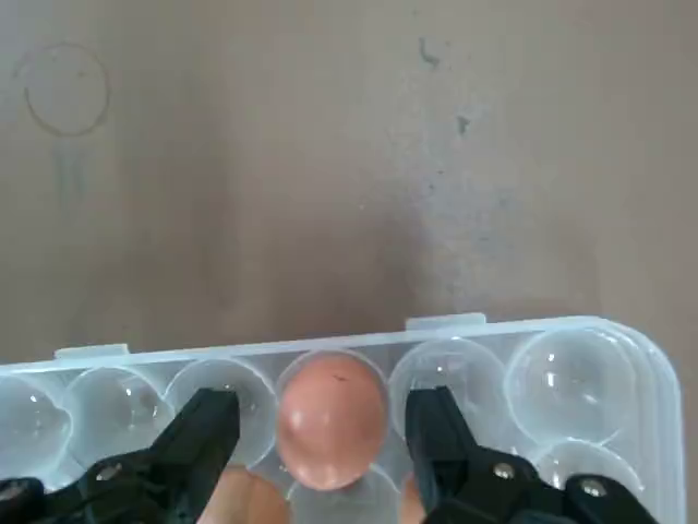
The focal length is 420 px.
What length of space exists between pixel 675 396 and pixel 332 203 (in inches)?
6.04

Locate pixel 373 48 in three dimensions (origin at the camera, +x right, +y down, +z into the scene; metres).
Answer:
(0.010, -0.098, 0.189)

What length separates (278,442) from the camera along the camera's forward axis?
0.158 m

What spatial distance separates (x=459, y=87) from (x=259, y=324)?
0.467 feet

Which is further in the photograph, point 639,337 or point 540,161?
point 540,161

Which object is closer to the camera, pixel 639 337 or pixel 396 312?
pixel 639 337

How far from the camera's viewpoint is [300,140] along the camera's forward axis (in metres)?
0.194

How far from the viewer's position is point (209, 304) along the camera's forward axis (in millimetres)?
202

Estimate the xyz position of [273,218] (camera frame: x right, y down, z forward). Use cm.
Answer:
(-3.7, -2.2, 19.7)

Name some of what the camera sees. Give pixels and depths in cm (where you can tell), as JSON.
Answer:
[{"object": "long clear egg tray", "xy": [567, 370]}, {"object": "orange-brown egg", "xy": [334, 420], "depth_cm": 15.1}]

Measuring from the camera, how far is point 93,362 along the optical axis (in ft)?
0.565

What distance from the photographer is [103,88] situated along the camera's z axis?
0.199 metres

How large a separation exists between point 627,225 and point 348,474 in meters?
0.159

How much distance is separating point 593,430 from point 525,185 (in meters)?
0.108

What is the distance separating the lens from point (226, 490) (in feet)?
0.562

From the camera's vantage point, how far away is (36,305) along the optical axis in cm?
20.8

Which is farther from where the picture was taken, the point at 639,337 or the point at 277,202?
the point at 277,202

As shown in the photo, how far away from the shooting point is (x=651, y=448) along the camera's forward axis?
161 millimetres
